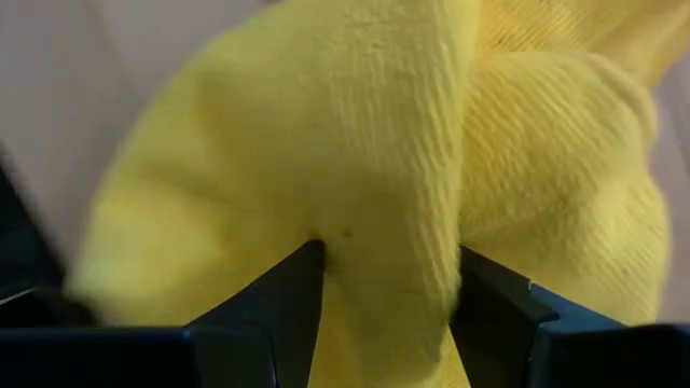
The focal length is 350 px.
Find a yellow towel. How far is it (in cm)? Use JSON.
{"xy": [399, 128], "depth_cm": 7.2}
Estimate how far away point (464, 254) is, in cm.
9.1
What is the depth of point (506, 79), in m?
0.081
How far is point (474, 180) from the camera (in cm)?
8.3
